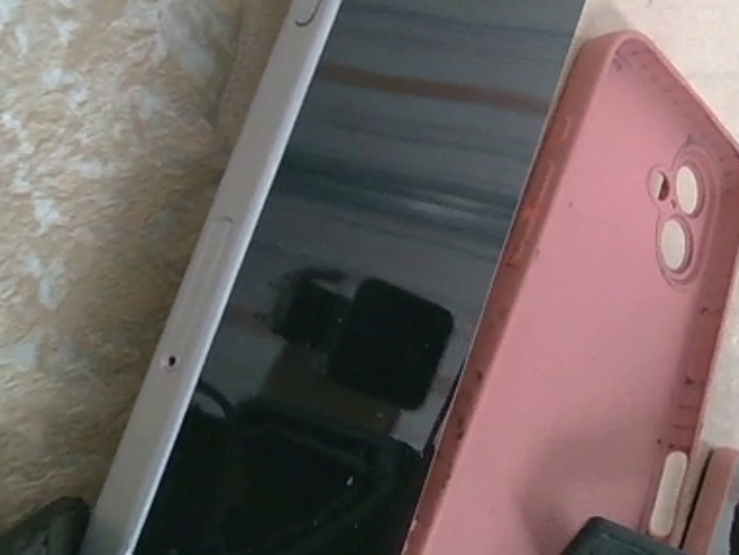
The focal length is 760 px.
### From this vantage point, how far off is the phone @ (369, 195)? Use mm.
~116mm.

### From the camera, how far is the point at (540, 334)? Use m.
~0.175m.

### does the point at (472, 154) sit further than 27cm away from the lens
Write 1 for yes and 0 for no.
0

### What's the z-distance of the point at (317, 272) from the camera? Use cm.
~11.0cm.

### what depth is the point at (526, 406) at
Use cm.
~17.4cm.

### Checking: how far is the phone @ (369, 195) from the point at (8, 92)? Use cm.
~5.1cm.

